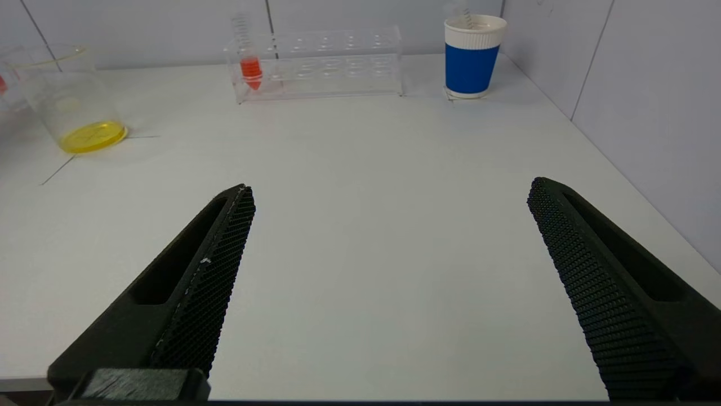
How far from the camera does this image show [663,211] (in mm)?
312

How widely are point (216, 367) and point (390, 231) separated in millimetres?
163

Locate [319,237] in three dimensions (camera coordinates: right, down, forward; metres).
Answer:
(-0.037, 0.024, 0.308)

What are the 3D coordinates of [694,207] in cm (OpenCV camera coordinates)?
(25.8, 0.0, 28.3)

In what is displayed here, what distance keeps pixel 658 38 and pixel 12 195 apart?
0.626 meters

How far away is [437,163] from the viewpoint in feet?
1.269

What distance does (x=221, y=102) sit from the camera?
527mm

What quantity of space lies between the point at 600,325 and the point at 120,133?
52.8cm

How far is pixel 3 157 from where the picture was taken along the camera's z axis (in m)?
0.434

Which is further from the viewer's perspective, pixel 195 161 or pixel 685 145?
pixel 195 161

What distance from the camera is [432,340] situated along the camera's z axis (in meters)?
0.232

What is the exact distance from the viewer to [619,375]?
0.078 meters

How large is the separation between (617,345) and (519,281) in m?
0.195

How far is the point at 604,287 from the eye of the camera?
8.4 cm

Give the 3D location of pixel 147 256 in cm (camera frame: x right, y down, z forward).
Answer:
(-17.7, 4.0, 29.9)

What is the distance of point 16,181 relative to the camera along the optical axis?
0.392 m

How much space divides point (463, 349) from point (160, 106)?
1.703 ft

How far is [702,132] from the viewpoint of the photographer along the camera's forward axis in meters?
0.274

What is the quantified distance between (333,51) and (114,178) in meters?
0.427

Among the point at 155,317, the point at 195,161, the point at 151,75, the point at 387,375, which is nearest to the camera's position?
the point at 155,317

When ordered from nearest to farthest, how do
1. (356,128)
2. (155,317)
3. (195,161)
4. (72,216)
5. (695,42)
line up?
1. (155,317)
2. (695,42)
3. (72,216)
4. (195,161)
5. (356,128)

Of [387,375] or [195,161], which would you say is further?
[195,161]

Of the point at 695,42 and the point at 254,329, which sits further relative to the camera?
the point at 695,42
